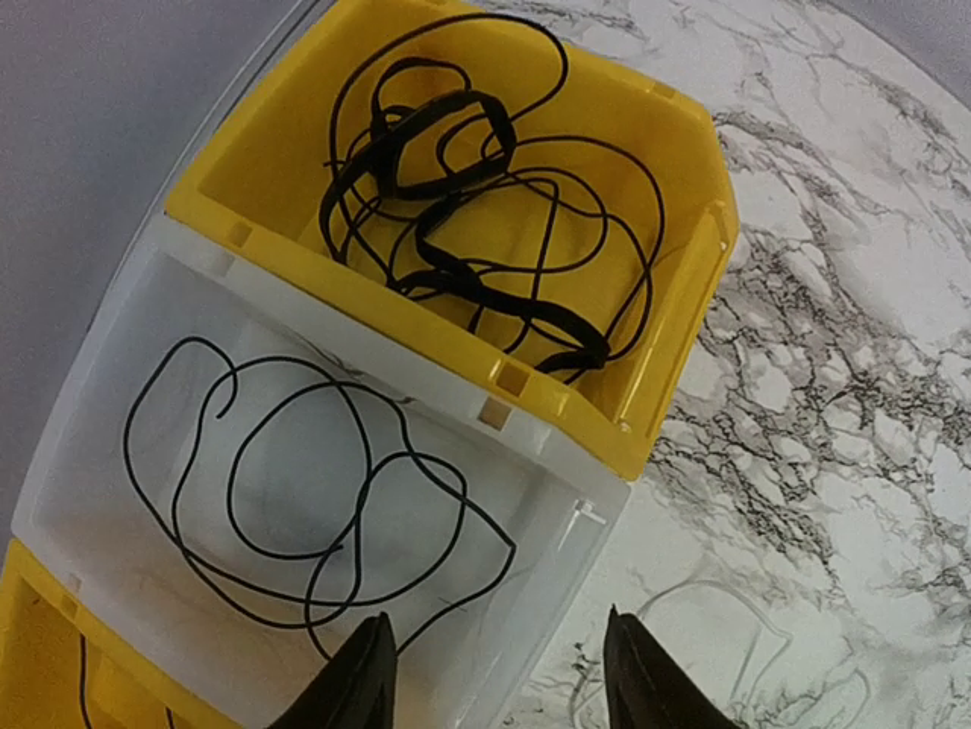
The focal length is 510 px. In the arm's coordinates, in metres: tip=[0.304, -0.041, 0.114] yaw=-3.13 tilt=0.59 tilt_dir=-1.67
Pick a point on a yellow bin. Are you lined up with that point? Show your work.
Yellow bin: at (675, 357)
Spot straight below the gripper: (481, 550)
Gap right in the image ≈ 0.071 m
Gap up in the image ≈ 0.070 m
Image right, in the arm's axes = (cos(yaw), sin(yaw)) = (cos(-3.13), sin(-3.13)) = (-1.000, -0.012)
Image up, in the arm's axes = (-sin(yaw), cos(yaw)) = (0.012, -1.000)
Move = gap right × image right + gap up × image up = 0.071 × (-1.000, -0.012) + 0.070 × (0.012, -1.000) = (-0.070, -0.071) m
New position = tip + move = (0.304, -0.041) + (-0.070, -0.071) = (0.234, -0.112) m
Length of the move = √((-0.070)² + (-0.071)²) = 0.100 m
Lined up (within 0.02 m)? 0.100 ≥ 0.02, so no
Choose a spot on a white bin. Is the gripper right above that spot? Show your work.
White bin: at (595, 514)
Spot straight below the gripper: (481, 550)
Gap right in the image ≈ 0.036 m
Gap up in the image ≈ 0.018 m
Image right, in the arm's axes = (cos(yaw), sin(yaw)) = (cos(-3.13), sin(-3.13)) = (-1.000, -0.012)
Image up, in the arm's axes = (-sin(yaw), cos(yaw)) = (0.012, -1.000)
Move = gap right × image right + gap up × image up = 0.036 × (-1.000, -0.012) + 0.018 × (0.012, -1.000) = (-0.036, -0.018) m
New position = tip + move = (0.304, -0.041) + (-0.036, -0.018) = (0.268, -0.059) m
Length of the move = √((-0.036)² + (-0.018)²) = 0.040 m
Lined up (within 0.02 m)? 0.040 ≥ 0.02, so no
